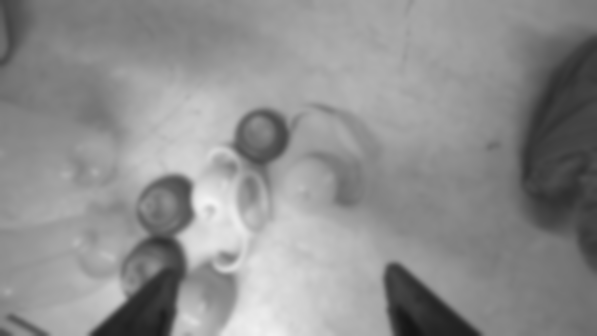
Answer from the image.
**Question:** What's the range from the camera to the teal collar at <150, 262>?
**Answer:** 9.7 inches.

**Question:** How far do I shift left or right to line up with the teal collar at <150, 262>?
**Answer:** Left 5.6 inches.

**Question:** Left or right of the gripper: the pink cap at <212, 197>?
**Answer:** Left.

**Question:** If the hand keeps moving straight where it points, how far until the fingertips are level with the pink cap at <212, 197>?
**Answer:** 5.2 inches.

